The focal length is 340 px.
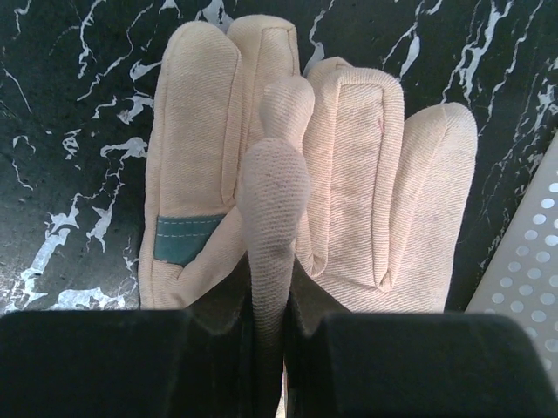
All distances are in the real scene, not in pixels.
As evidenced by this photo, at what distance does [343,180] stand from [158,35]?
106 millimetres

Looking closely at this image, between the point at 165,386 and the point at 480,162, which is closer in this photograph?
the point at 165,386

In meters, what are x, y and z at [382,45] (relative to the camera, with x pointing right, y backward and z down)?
(0.067, -0.205, -0.101)

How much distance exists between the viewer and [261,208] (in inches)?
3.11

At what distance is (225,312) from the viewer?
0.078 metres

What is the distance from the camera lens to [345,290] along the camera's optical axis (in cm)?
15.2

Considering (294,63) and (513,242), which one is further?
(513,242)

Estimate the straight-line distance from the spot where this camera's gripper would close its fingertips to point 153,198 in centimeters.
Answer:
5.7

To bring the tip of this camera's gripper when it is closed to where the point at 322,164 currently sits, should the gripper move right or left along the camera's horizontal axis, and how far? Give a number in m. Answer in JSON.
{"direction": "right", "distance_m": 0.021}

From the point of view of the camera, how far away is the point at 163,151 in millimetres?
145

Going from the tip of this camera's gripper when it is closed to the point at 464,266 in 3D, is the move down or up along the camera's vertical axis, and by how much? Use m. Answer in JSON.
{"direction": "down", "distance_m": 0.028}

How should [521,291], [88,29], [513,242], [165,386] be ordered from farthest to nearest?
[513,242]
[521,291]
[88,29]
[165,386]

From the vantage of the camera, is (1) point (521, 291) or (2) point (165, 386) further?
(1) point (521, 291)

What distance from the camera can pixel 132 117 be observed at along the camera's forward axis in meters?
0.156

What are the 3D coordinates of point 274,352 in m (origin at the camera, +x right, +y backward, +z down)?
(0.000, -0.091, 0.037)

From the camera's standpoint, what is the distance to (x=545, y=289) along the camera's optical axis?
256mm

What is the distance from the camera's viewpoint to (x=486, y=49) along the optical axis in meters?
0.244

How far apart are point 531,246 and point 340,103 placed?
9.66 inches

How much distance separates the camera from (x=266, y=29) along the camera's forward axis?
0.147 m

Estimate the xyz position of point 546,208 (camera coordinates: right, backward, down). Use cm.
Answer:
(22.7, -28.0, -0.3)

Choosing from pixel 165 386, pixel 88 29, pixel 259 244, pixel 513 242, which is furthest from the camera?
pixel 513 242

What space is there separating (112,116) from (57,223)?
54 mm

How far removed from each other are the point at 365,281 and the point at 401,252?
0.020 meters

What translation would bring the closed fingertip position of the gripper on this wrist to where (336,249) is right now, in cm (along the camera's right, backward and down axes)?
(2.9, -0.1, -0.2)

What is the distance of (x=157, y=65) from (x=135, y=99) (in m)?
0.019

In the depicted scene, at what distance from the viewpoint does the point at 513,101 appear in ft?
0.888

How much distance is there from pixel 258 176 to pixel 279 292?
2.9 cm
